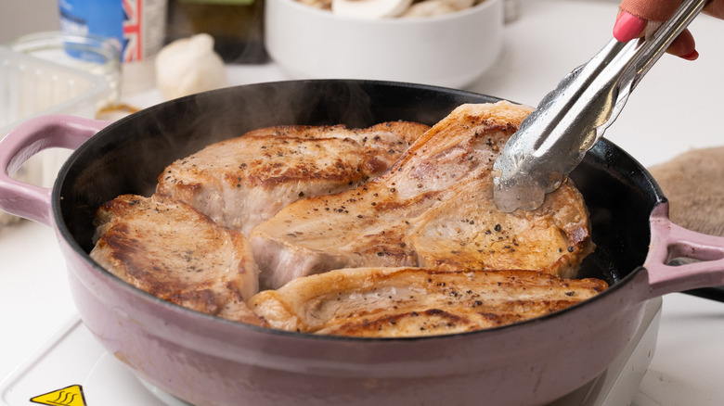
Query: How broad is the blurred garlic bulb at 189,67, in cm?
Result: 4.8 centimetres
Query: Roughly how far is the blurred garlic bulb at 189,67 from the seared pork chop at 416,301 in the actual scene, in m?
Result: 0.388 metres
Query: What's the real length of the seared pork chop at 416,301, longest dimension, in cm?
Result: 14.8 centimetres
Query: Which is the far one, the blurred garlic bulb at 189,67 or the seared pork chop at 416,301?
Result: the blurred garlic bulb
